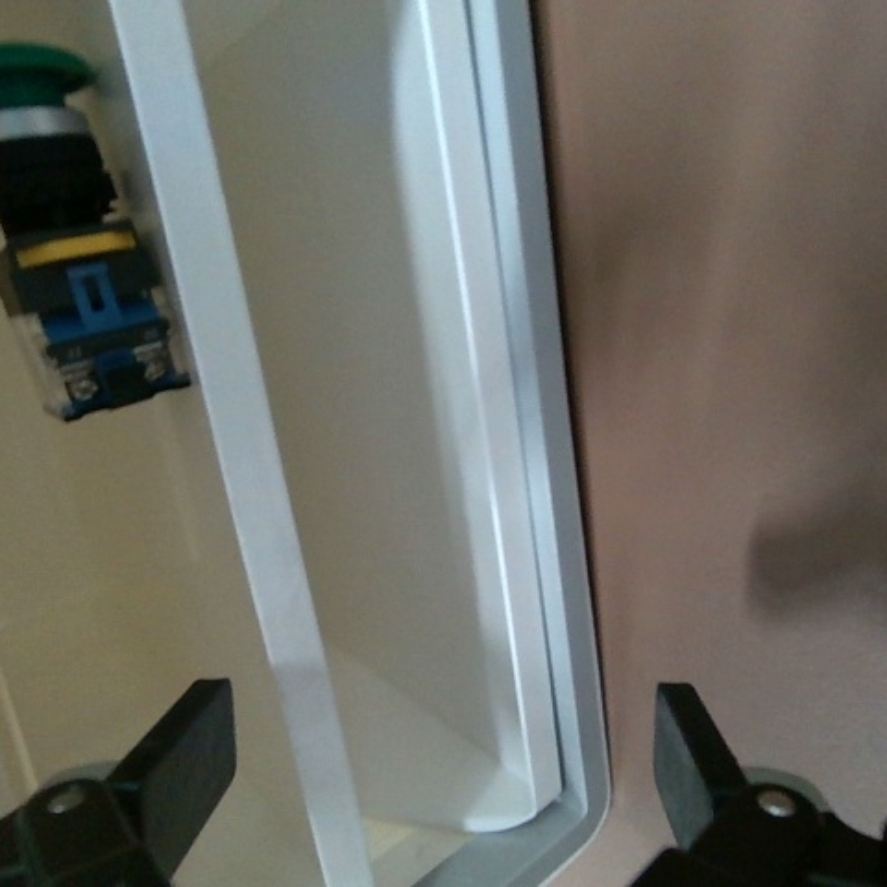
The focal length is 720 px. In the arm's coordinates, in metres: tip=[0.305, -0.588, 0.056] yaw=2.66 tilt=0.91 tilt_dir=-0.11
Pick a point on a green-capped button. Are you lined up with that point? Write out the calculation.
Green-capped button: pixel (69, 259)
Where the gripper would land if lowered vertically: (626, 615)
Gap right in the image ~ -0.073 m
Gap up in the image ~ 0.102 m
Image right, in the arm's axes = (cos(yaw), sin(yaw)) = (cos(2.66), sin(2.66)) = (-0.886, 0.463)
Image up, in the arm's axes = (-sin(yaw), cos(yaw)) = (-0.463, -0.886)
Move = gap right * image right + gap up * image up = -0.073 * (-0.886, 0.463) + 0.102 * (-0.463, -0.886) = (0.017, -0.124) m
Goal = tip + move = (0.305, -0.588) + (0.017, -0.124) = (0.322, -0.712) m
Distance to move = sqrt(0.017**2 + (-0.124)**2) = 0.125 m
Lined up (within 0.02 m)? 0.125 >= 0.02, so no
